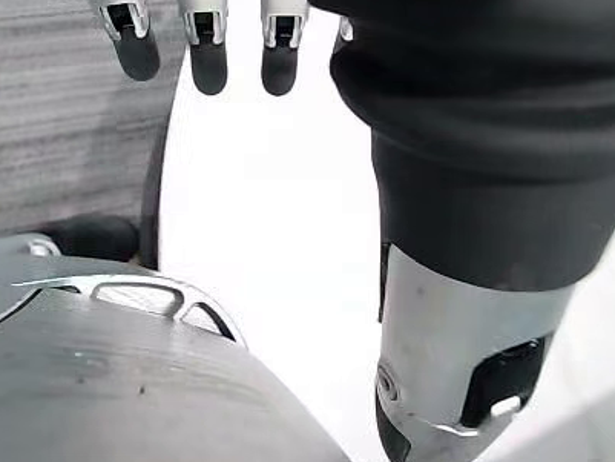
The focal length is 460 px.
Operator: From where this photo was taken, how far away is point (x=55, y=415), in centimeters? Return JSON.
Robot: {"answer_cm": 11.4}
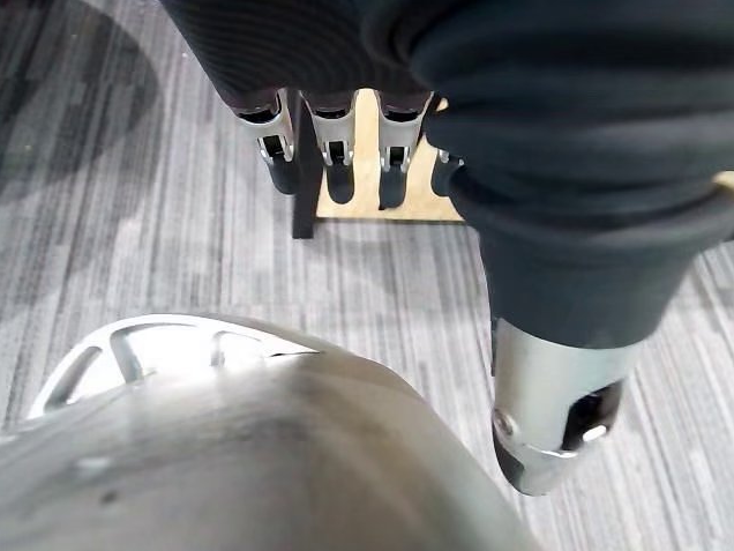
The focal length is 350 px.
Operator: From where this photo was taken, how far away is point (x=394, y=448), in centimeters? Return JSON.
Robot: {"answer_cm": 14.7}
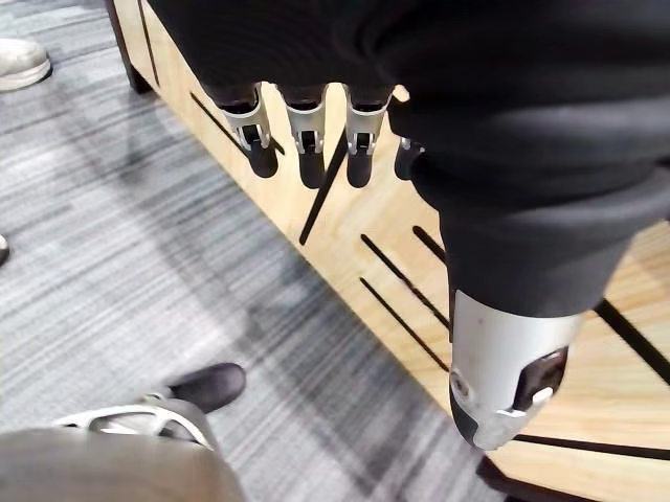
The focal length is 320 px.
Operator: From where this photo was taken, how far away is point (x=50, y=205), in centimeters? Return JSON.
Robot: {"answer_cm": 61.8}
